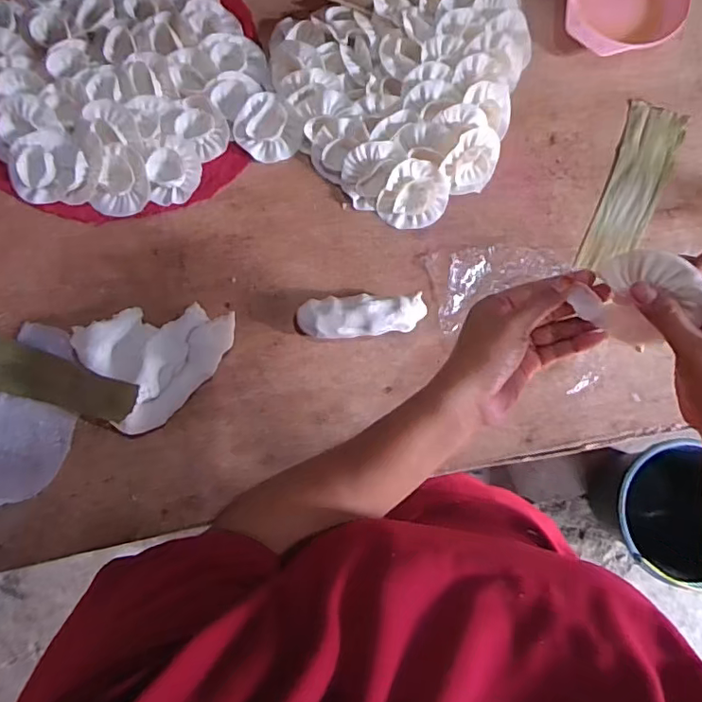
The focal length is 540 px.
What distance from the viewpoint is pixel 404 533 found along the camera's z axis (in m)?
0.341

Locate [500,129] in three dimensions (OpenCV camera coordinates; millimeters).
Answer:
(172, -254, 618)

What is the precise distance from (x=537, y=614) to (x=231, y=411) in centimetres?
34.5

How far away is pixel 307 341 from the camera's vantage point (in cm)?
56.4

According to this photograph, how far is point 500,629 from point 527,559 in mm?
62

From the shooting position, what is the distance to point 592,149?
0.626 m

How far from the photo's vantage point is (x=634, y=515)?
1.210 metres

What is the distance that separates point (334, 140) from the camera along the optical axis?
59.5 cm

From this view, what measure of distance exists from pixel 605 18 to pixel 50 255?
70.1 centimetres

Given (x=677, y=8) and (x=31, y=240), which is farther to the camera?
(x=677, y=8)

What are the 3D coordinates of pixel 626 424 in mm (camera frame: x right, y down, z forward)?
(288, 77, 564)

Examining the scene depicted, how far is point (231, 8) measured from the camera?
63.2 cm

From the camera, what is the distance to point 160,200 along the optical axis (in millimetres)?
583

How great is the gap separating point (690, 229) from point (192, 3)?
0.625 meters

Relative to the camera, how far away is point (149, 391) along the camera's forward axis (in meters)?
0.491

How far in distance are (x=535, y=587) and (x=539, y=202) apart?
0.440 m

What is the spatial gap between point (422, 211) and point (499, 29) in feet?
0.761

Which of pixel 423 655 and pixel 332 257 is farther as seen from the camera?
pixel 332 257

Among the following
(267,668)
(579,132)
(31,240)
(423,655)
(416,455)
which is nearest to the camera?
(267,668)

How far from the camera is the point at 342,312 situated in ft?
1.759

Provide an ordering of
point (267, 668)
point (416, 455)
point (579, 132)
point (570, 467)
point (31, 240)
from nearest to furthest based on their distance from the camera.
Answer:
1. point (267, 668)
2. point (416, 455)
3. point (31, 240)
4. point (579, 132)
5. point (570, 467)

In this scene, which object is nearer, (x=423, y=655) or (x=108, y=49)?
(x=423, y=655)

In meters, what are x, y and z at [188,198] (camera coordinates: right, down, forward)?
(-0.177, -0.167, 0.590)
